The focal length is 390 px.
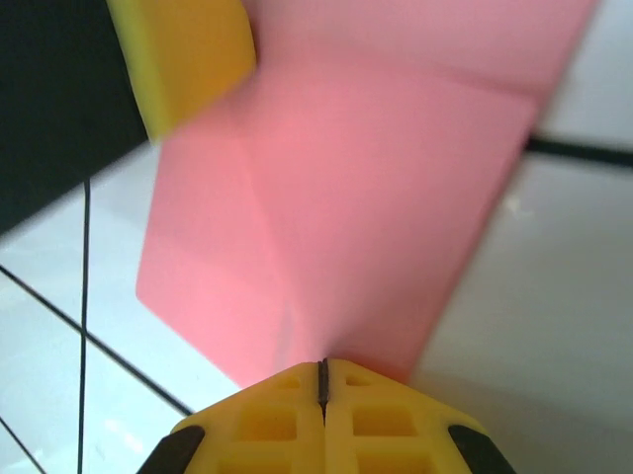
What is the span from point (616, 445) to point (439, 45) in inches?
3.00

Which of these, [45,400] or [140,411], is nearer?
[140,411]

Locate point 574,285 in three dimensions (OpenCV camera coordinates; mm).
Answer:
(44, 8, 66)

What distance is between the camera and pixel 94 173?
0.221 feet

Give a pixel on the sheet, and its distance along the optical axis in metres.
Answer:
(346, 207), 0.088 metres

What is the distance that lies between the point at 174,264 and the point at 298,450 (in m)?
0.082

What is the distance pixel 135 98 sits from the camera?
2.64 inches

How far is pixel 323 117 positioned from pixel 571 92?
4.7 centimetres

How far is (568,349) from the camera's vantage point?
67 mm

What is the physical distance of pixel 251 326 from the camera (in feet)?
0.355

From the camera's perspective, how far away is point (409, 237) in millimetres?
80

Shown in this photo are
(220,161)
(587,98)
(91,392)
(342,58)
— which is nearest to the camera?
(587,98)

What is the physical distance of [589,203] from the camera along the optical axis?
6.3cm

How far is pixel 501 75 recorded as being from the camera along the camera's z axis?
6.7 centimetres

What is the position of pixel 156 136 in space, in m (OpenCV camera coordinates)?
(-0.029, -0.019, 0.070)

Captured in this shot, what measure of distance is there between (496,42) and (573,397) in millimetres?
63

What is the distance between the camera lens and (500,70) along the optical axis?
2.66 inches

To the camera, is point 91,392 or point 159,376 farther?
point 91,392
